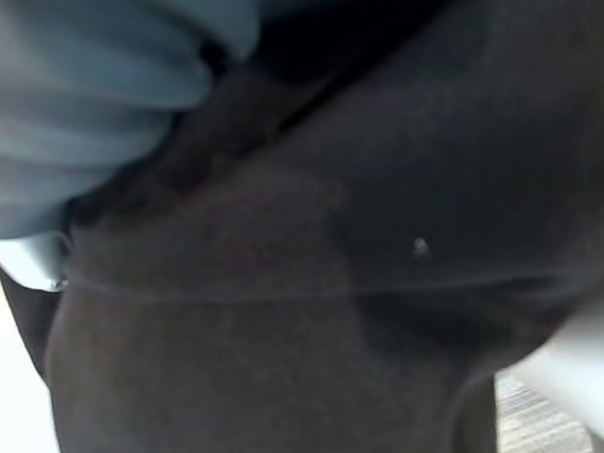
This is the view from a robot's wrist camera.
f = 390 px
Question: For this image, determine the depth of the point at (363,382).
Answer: 7.0 cm.

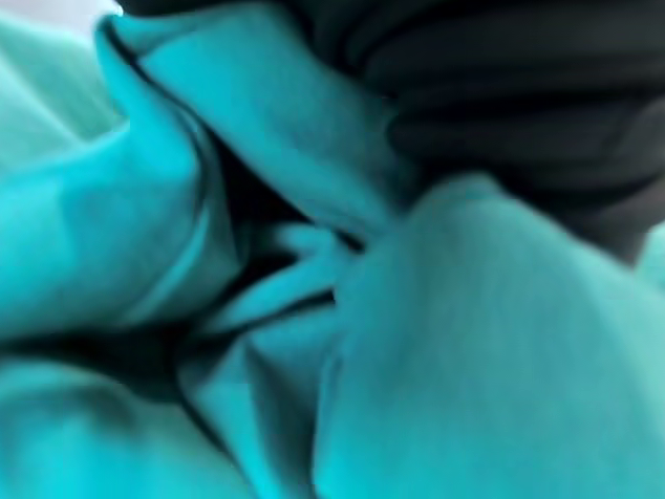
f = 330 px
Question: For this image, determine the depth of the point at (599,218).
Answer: 6.1 cm.

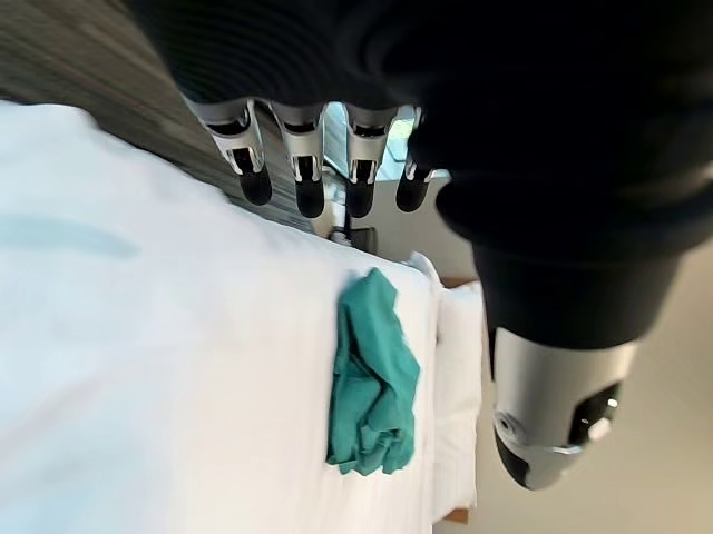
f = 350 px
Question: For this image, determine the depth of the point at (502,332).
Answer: 7.5 cm.

